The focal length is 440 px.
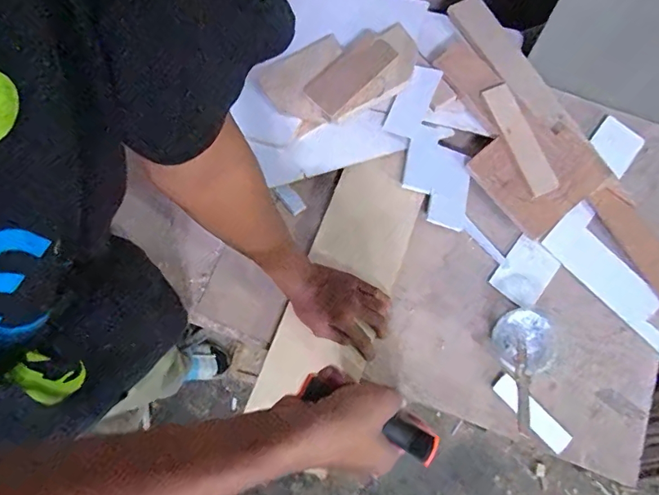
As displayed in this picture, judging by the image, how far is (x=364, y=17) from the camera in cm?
75.6

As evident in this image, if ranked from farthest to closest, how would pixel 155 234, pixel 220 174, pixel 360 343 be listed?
pixel 155 234
pixel 360 343
pixel 220 174

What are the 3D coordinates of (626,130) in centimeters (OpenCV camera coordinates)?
(47.7, -18.8, 71.0)

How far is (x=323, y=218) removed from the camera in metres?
0.67

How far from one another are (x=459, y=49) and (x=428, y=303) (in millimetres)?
411

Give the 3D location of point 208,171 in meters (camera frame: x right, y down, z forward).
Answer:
(-0.093, -0.059, 0.340)

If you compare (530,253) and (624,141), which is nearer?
(530,253)

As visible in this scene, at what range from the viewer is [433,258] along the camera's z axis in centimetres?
65.3

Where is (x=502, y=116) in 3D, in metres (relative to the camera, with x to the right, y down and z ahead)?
(0.259, -0.196, 0.662)

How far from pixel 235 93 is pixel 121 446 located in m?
0.24

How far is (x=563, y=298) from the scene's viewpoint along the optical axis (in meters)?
0.64

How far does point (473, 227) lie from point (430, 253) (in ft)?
0.25

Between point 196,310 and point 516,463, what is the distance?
1148 millimetres

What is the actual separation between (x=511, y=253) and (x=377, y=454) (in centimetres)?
42.1

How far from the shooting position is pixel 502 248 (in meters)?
0.65

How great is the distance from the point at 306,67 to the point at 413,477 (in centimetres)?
116.9

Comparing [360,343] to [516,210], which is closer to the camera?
[360,343]

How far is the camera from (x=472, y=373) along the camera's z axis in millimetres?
611

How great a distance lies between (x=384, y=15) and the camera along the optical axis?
0.74m

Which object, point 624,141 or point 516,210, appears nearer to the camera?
point 516,210

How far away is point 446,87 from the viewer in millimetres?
683

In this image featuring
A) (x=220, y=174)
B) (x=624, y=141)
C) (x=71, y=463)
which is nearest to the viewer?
(x=71, y=463)

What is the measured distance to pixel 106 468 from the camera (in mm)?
264
